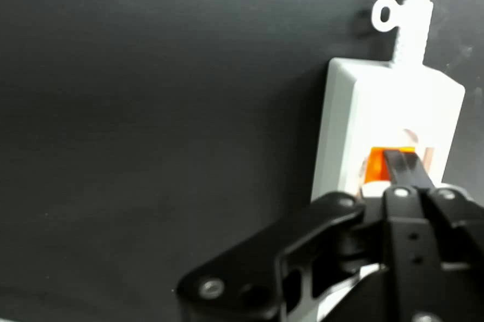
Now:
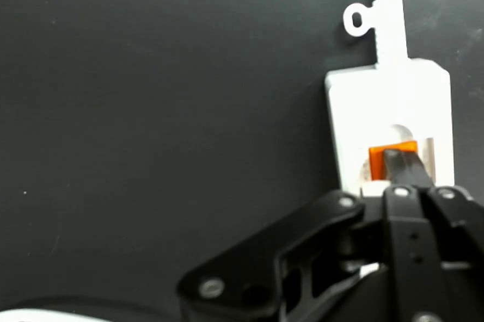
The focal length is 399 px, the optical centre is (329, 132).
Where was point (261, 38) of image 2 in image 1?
[263, 12]
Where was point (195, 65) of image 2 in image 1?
[179, 26]
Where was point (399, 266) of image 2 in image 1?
on the gripper
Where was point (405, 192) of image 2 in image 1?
on the gripper
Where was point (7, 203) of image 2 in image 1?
out of view
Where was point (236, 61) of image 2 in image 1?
[229, 31]
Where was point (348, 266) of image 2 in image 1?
moved
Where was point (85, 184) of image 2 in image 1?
[1, 146]
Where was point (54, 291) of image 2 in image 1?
out of view
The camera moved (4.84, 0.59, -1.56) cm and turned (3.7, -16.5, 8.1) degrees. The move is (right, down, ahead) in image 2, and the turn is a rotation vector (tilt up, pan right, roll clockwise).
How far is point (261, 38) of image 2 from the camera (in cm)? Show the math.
Match in image 1: (263, 12)
Lens distortion: small
Without the rotation = (263, 12) rotated by (-3.7, 16.5, -8.1) degrees = (364, 43)
Parallax in x = 364 − 261 = 103 px
Pixels from centre = 364 − 329 = 35 px
Depth = (focal length × move right − pixels from centre × move ahead) ÷ parallax = (399 × 4.84 − 35 × (-1.56)) ÷ 103 = (1931.16 − (-54.6)) ÷ 103 = 1985.76 ÷ 103 = 19.3 cm
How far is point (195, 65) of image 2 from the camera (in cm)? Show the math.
Match in image 1: (179, 26)
Lens distortion: small
Without the rotation = (179, 26) rotated by (-3.7, 16.5, -8.1) degrees = (291, 72)
Parallax in x = 291 − 195 = 96 px
Pixels from centre = 291 − 329 = -38 px
Depth = (focal length × move right − pixels from centre × move ahead) ÷ parallax = (399 × 4.84 − (-38) × (-1.56)) ÷ 96 = (1931.16 − 59.28) ÷ 96 = 1871.88 ÷ 96 = 19.5 cm
